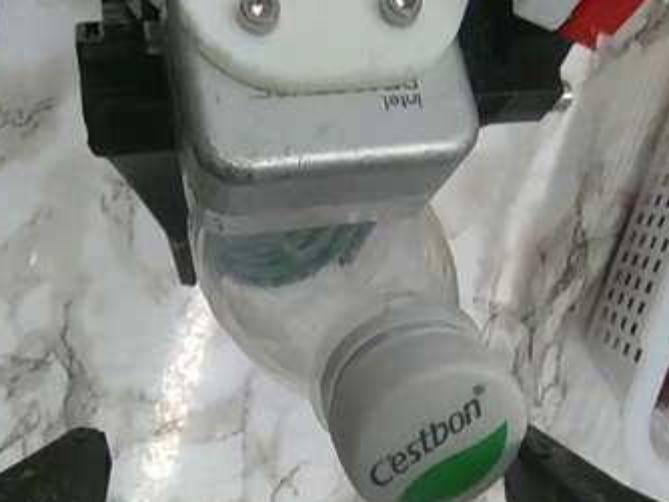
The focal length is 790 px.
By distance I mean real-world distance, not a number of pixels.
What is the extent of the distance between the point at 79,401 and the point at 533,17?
322mm

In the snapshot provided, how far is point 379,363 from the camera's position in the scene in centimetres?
12.7

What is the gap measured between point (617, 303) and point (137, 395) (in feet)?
0.81

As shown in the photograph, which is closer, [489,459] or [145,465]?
[489,459]

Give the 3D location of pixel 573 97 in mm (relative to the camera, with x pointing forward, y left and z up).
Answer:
(410, -122, 77)

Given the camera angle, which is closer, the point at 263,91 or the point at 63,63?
the point at 263,91

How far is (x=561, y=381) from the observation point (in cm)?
44.2

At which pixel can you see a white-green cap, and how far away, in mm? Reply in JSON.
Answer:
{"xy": [423, 429], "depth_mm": 121}

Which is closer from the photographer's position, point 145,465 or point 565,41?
point 565,41

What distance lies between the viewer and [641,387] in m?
0.33

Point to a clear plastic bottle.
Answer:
(291, 285)

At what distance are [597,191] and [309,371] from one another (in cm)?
31.4

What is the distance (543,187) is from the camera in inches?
16.45

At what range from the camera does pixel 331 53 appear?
0.11 meters

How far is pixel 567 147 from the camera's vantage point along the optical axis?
41.7cm

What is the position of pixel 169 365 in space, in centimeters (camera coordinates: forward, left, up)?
(38.4, 8.1, -5.6)

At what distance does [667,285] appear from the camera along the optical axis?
1.069ft

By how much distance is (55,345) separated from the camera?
0.37 meters
